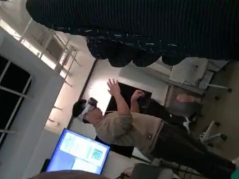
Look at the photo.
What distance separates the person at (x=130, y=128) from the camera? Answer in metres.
1.402 m
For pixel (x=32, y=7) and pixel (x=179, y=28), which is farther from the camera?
pixel (x=32, y=7)
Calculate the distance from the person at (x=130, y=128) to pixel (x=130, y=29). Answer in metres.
1.358 m
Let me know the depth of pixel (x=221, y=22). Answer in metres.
0.062 m
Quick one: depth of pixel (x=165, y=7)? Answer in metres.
0.068 m
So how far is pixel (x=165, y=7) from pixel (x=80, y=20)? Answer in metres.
0.036 m
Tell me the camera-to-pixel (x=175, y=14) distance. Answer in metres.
0.068 m
